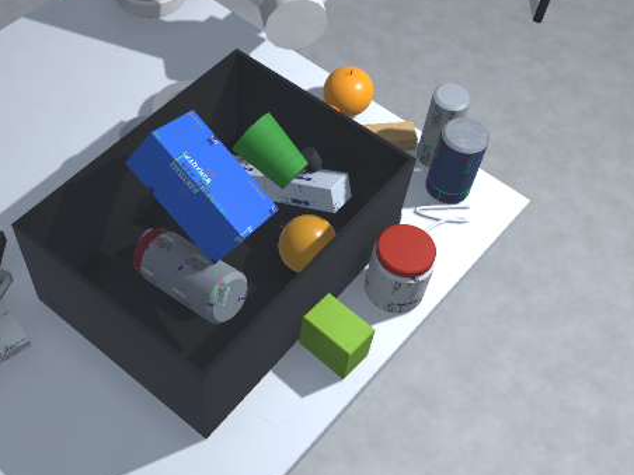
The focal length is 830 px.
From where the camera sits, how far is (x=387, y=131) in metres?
1.274

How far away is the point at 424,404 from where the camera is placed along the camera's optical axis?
1855 millimetres

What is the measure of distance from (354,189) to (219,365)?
392 mm

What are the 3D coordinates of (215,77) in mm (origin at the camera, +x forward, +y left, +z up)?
(1126, 139, 218)

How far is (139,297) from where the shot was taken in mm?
1093

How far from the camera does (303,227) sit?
108.5 cm

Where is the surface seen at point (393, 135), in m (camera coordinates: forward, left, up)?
(1.270, -0.116, 0.156)

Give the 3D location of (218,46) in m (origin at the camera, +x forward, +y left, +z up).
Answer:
(1.385, 0.166, 0.320)

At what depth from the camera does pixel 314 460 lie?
69.17 inches

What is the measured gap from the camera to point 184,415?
0.987 metres

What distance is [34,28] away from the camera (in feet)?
4.507

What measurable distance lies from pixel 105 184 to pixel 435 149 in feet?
1.589

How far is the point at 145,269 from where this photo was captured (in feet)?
3.312

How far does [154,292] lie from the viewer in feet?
3.608
